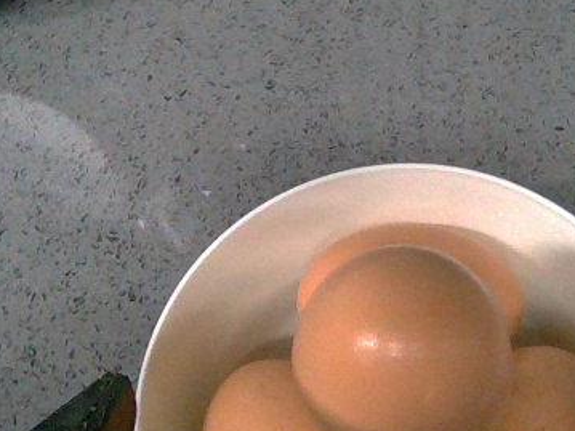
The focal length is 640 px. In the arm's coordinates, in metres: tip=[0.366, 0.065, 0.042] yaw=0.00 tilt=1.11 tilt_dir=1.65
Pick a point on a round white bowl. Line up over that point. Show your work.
Round white bowl: at (228, 314)
Spot straight below the gripper: (382, 412)
Error right in the image: about -0.040 m
Error up in the image: about 0.038 m
Image right, in the arm's axes = (cos(yaw), sin(yaw)) = (cos(0.00), sin(0.00)) = (1.000, 0.000)
Image up, in the arm's axes = (-sin(yaw), cos(yaw)) = (0.000, 1.000)
Move = error right * image right + error up * image up = -0.040 * (1.000, 0.000) + 0.038 * (0.000, 1.000) = (-0.040, 0.038) m
New position = tip + move = (0.366, 0.065) + (-0.040, 0.038) = (0.326, 0.103) m
Length of the move = sqrt((-0.040)^2 + 0.038^2) = 0.055 m
Lined up to begin with (within 0.02 m)? 0.055 >= 0.02, so no
